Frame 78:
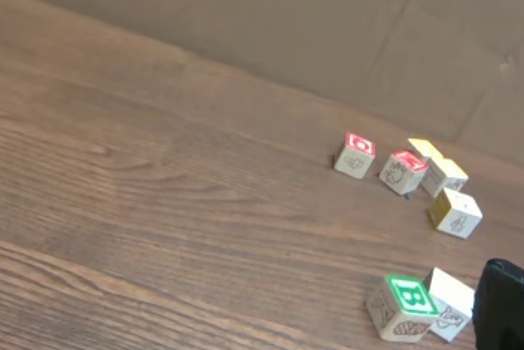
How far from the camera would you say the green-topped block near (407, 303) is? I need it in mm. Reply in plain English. Looking through the camera, the green-topped block near (407, 303) is about 311mm away.
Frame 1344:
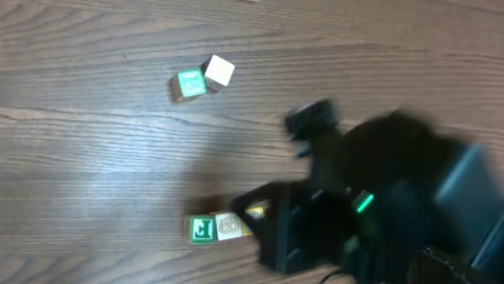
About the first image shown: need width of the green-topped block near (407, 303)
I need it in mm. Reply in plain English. The estimated width of the green-topped block near (407, 303) is 40mm.
